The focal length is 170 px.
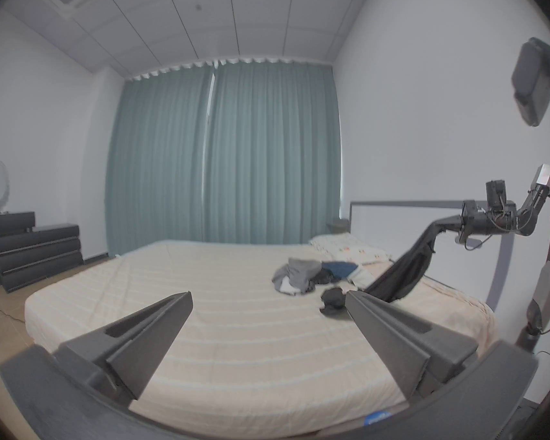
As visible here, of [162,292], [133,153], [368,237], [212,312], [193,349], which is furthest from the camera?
[133,153]

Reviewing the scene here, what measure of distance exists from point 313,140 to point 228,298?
6.383 ft

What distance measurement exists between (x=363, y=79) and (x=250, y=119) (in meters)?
1.350

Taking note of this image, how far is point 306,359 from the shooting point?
376mm

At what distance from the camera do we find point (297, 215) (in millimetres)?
1997

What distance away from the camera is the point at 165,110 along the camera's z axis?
173.8cm

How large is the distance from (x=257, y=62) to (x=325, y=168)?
179.8cm

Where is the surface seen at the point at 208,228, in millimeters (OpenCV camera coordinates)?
(-799, 107, 1929)

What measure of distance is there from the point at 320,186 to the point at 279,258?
1.139m

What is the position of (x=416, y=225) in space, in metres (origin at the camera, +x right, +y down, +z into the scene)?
(0.867, 0.038, 0.850)

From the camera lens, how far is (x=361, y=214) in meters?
1.500

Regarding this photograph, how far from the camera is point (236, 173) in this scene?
6.216ft

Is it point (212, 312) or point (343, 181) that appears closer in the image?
point (212, 312)

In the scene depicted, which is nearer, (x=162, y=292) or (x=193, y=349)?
(x=193, y=349)

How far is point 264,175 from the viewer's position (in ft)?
6.302

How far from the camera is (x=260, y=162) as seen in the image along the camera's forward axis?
1.903 meters

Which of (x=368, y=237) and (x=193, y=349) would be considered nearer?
(x=193, y=349)

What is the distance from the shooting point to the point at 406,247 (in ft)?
3.031

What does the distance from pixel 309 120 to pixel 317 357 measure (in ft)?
7.356

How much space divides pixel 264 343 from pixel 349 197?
67.28 inches

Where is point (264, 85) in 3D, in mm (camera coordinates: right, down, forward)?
(-120, -1765, 1809)

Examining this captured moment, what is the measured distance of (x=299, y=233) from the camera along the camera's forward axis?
6.623ft

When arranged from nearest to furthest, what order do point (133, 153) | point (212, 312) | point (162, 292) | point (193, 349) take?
1. point (193, 349)
2. point (212, 312)
3. point (162, 292)
4. point (133, 153)
